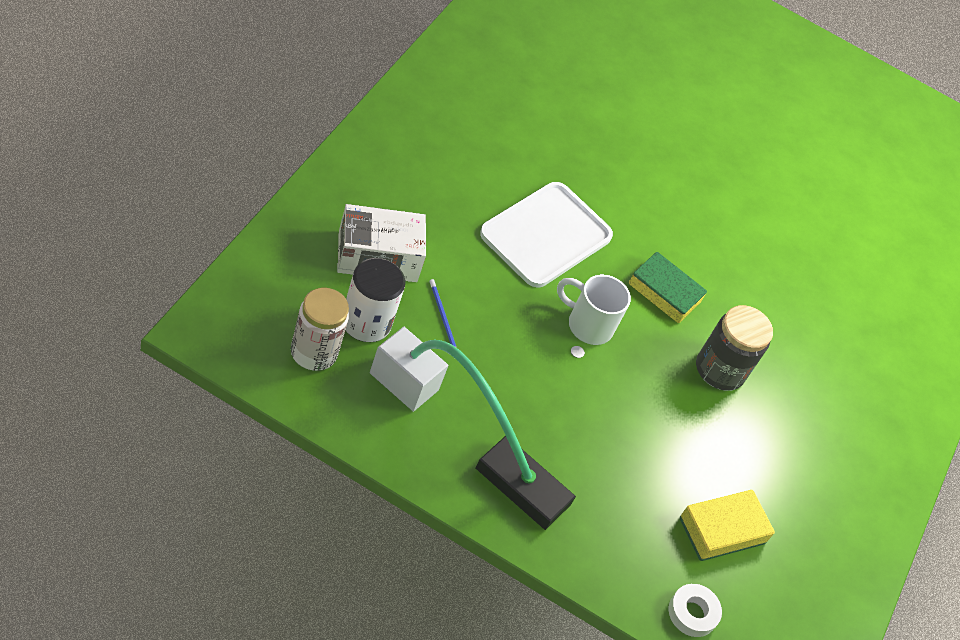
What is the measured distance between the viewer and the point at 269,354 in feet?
6.880

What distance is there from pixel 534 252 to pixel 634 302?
17.3cm

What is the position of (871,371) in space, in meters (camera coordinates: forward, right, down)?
(2.343, 0.612, 0.081)

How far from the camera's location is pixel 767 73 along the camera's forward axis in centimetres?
269.7

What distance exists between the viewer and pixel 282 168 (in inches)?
125.85

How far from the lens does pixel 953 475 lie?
3.144 metres

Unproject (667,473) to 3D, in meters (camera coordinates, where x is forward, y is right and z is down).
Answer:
(2.140, 0.268, 0.219)

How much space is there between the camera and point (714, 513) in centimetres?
207.6

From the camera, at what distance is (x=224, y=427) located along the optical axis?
2798 mm

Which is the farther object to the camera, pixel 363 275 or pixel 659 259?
pixel 659 259

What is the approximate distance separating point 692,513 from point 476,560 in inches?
30.55

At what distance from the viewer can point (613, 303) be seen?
2.254m

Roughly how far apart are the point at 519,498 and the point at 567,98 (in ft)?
2.632

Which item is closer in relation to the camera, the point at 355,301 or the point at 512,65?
the point at 355,301

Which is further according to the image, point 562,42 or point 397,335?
point 562,42

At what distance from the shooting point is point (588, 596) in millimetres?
1995

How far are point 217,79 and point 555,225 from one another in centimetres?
123.1
